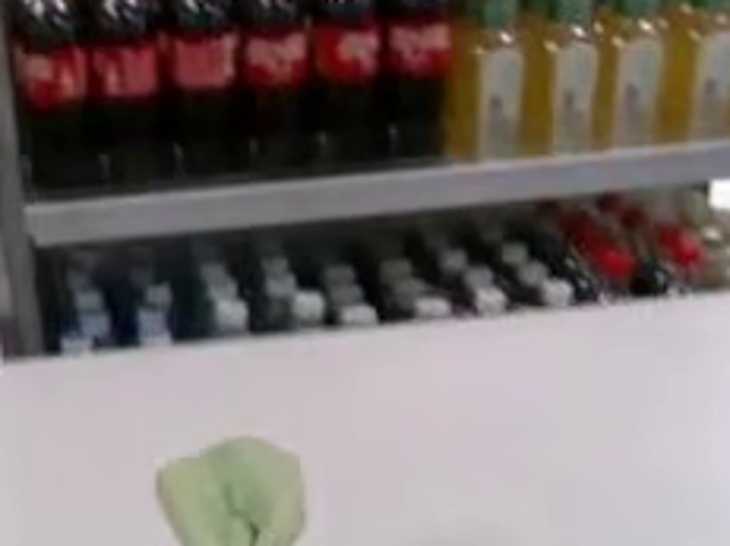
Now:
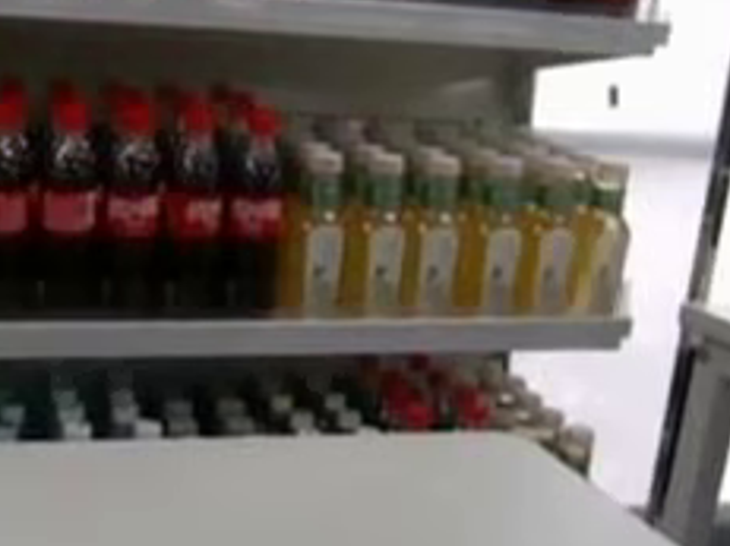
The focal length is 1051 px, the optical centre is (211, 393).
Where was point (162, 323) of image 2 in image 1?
[319, 182]
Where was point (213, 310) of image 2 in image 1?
[374, 162]
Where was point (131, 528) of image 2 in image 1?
[331, 460]
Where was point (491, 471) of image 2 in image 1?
out of view
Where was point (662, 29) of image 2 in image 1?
out of view
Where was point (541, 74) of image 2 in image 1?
out of view
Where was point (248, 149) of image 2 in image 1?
out of view
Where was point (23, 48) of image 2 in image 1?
out of view
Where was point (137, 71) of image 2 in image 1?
out of view
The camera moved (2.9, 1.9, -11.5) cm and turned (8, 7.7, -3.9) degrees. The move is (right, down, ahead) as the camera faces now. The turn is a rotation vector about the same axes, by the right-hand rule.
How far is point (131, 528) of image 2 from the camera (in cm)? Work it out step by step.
Match in image 1: (331, 460)
Lens distortion: small
Without the rotation = (331, 460) rotated by (-8, -7.7, 3.9) degrees = (180, 612)
Shift in y = 612 - 528 = 84 px
Pixels from centre = 612 - 393 = 219 px
Depth = (focal length × move down - pixels from centre × move ahead) / shift = (1051 × 1.9 - 219 × (-11.5)) / 84 = (1996.9 - (-2518.5)) / 84 = 4515.4 / 84 = 53.8 cm
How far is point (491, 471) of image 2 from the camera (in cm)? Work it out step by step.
Match in image 1: out of view, so can't triangulate
Depth by eye ≈ 63.4 cm
